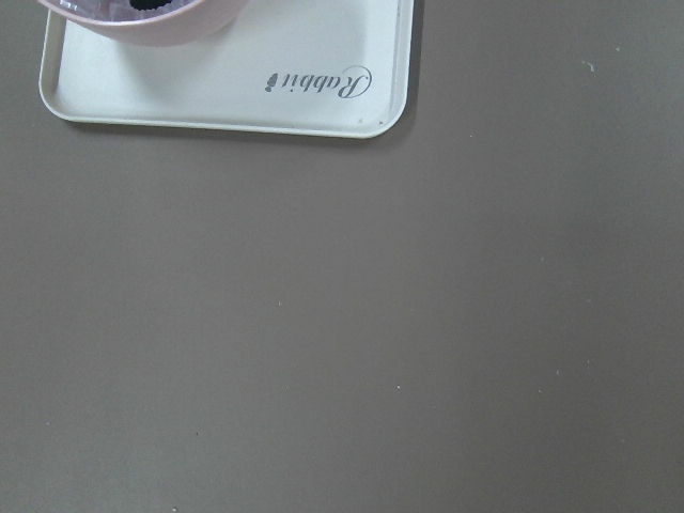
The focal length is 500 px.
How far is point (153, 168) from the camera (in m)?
0.413
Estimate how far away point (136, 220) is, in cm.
41.1
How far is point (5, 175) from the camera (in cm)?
42.1
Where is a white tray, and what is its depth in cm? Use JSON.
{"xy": [224, 96], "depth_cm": 41.0}
